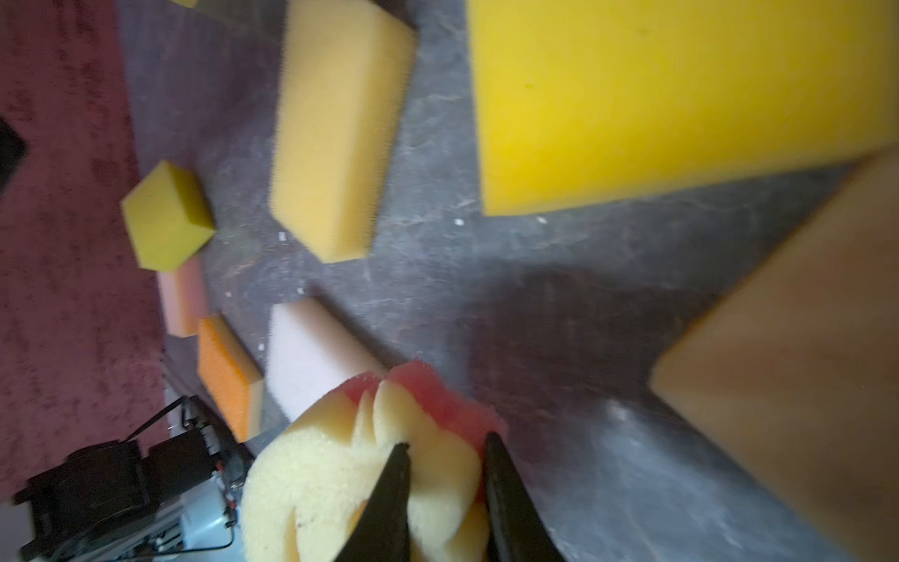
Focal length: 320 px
**Question:** If the image were flipped top to bottom before planning, on which side, left or right, would the smooth yellow sponge near (164, 207) appear?
**Answer:** left

**Question:** If the image is revealed gradually from the bottom up, which of the smooth yellow sponge near (164, 207) or the golden sponge near (348, 43) appears first?
**Answer:** the smooth yellow sponge

**Question:** If the photo were cut vertically halfway between the golden sponge near (348, 43) and the smooth yellow sponge near (164, 207), would the smooth yellow sponge near (164, 207) be on the left or right piece?
**Answer:** left

**Question:** With focus locked on the golden sponge near (348, 43), does the smooth yellow sponge near (164, 207) sit in front of the focus or behind the focus?
**Answer:** behind the focus

